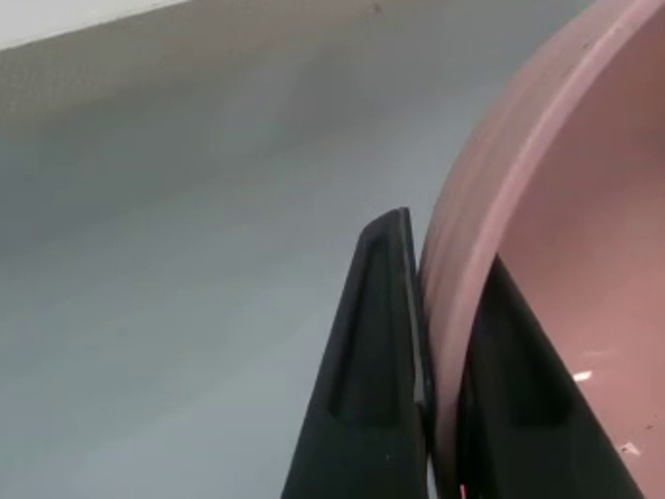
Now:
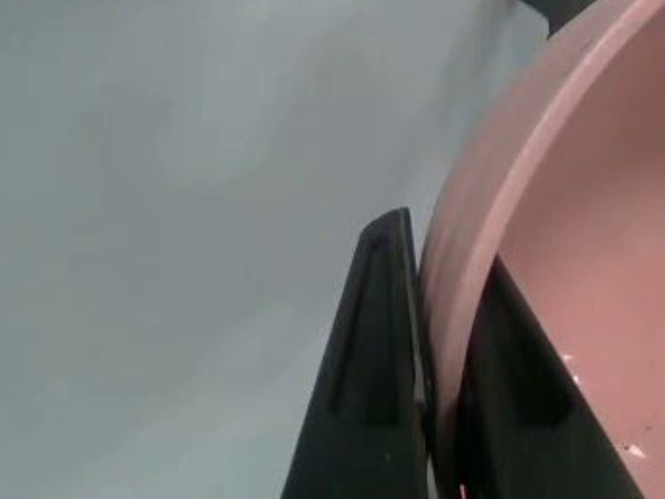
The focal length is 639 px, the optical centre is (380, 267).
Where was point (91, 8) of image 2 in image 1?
[351, 169]
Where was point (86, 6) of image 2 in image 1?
[349, 168]
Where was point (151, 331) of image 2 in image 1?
[323, 323]
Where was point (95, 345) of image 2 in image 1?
[297, 328]
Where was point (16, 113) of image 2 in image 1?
[309, 212]
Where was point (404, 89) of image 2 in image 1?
hidden
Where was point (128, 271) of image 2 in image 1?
[325, 287]
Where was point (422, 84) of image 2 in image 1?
hidden
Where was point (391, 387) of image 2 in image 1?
on the gripper
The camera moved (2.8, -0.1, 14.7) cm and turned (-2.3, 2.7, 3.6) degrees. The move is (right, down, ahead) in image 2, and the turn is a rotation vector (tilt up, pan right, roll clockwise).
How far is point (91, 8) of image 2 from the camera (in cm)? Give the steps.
Match in image 1: (351, 169)
Lens distortion: small
With the camera's turn undone = (351, 169) rotated by (2.3, -2.7, -3.6) degrees = (313, 145)
Disparity in x = 313 - 91 = 222 px
Pixels from centre = 313 - 380 = -67 px
Depth = (focal length * move right - pixels from centre * move ahead) / disparity = (639 * 2.8 - (-67) * 14.7) / 222 = (1789.2 - (-984.9)) / 222 = 2774.1 / 222 = 12.5 cm
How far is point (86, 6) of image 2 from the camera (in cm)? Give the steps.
Match in image 1: (349, 168)
Lens distortion: small
With the camera's turn undone = (349, 168) rotated by (2.3, -2.7, -3.6) degrees = (311, 144)
Disparity in x = 311 - 86 = 225 px
Pixels from centre = 311 - 380 = -69 px
Depth = (focal length * move right - pixels from centre * move ahead) / disparity = (639 * 2.8 - (-69) * 14.7) / 225 = (1789.2 - (-1014.3)) / 225 = 2803.5 / 225 = 12.5 cm
